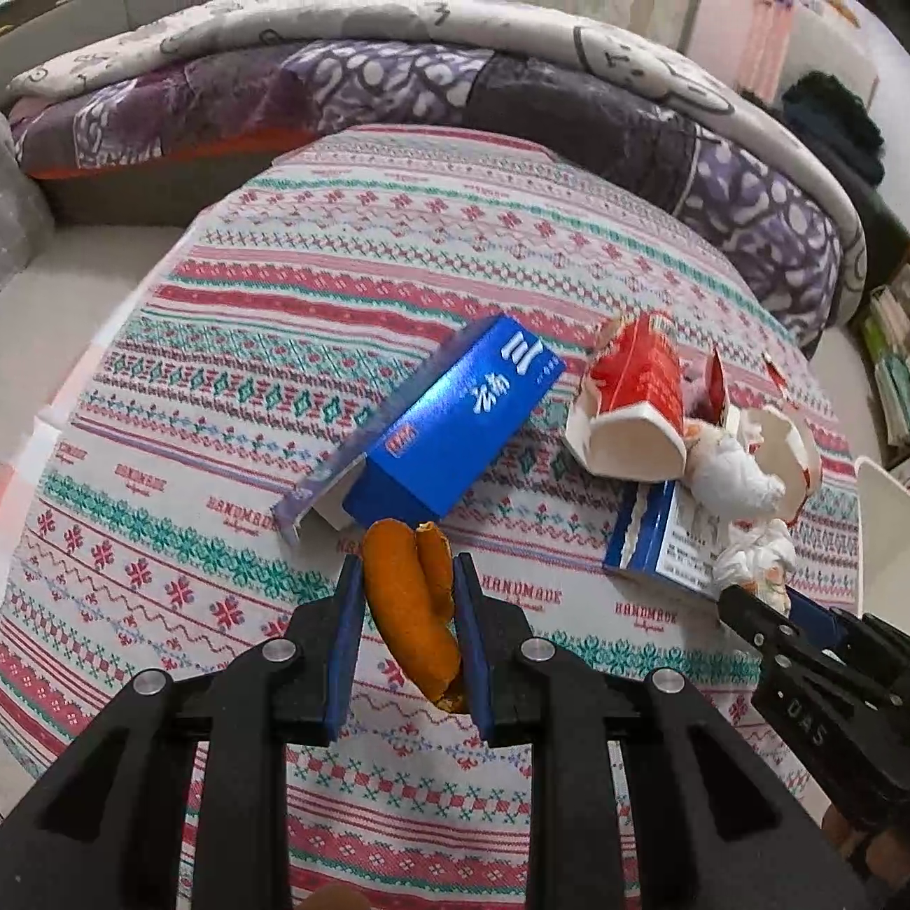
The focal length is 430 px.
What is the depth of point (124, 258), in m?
0.685
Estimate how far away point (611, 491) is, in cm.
21.4
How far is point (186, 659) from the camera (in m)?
0.174
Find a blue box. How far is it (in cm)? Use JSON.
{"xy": [407, 465], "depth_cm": 16.9}
